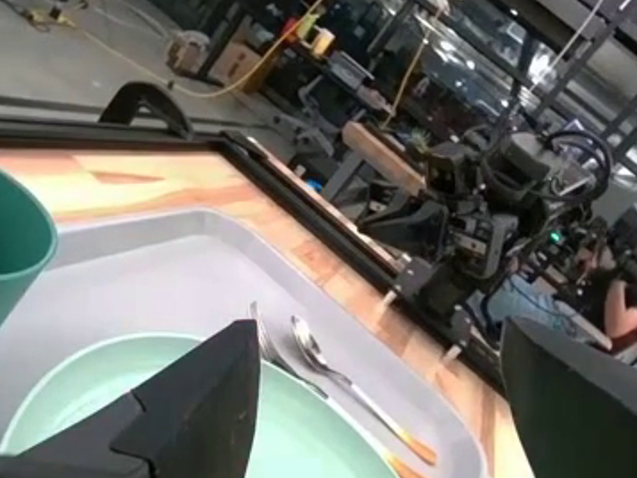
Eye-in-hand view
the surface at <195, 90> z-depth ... 480 cm
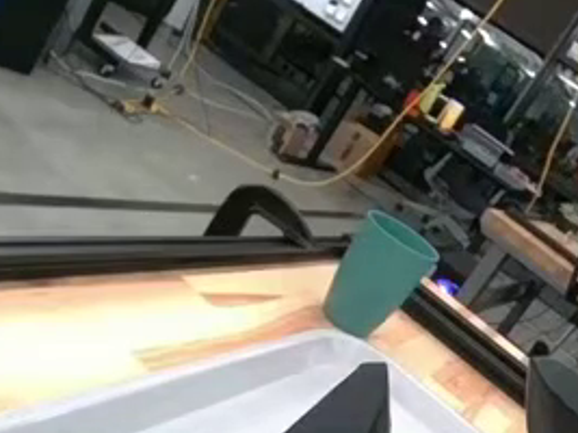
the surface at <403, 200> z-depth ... 540 cm
